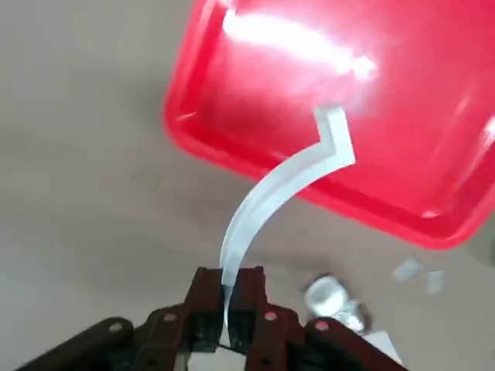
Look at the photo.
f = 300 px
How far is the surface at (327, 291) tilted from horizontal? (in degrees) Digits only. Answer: 79
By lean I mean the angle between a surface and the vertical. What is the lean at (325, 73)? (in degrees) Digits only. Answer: 89
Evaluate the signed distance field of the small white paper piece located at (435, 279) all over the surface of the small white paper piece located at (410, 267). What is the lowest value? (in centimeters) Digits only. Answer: 1.5
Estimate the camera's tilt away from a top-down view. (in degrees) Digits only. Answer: 20
